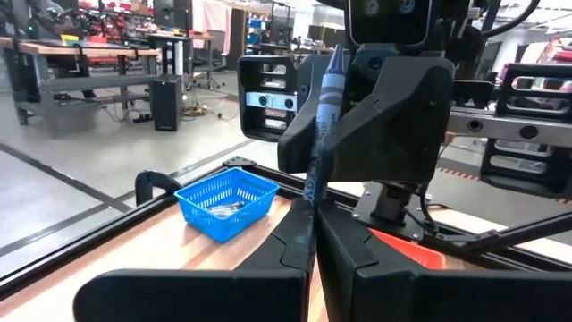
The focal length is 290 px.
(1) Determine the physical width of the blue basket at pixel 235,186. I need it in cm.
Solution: About 16.7 centimetres
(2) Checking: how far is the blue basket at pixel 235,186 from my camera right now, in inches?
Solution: About 23.1 inches
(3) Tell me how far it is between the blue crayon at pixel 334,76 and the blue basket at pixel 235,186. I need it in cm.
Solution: About 49.6 centimetres
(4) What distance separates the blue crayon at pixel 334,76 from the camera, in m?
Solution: About 0.114 metres
